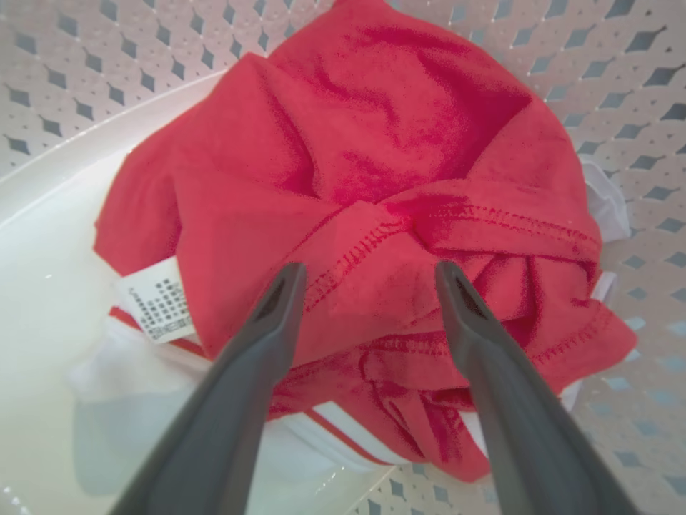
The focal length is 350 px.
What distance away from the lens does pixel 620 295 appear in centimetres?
12.2

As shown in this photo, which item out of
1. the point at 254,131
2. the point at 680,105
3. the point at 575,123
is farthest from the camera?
the point at 254,131

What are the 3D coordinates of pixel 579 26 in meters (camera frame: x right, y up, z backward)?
(0.074, 0.073, -0.097)

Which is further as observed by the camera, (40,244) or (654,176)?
(40,244)

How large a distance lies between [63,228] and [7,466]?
9.6cm

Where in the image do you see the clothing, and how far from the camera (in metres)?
(369, 142), 0.137 metres

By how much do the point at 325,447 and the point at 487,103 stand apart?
0.513 ft

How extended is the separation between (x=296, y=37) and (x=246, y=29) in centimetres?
2.1

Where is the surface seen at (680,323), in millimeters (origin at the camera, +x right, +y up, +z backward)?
(113, -23, -102)

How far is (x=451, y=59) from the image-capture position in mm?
129

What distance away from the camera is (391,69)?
0.14 m

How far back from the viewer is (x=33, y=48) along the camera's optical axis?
0.11m

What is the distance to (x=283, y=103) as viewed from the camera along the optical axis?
0.454 ft

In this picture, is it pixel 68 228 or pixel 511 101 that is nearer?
pixel 511 101

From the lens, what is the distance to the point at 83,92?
13.4 centimetres

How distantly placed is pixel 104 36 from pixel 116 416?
14.5 centimetres

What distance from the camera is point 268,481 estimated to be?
15.9cm

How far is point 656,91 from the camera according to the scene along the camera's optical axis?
0.09 metres
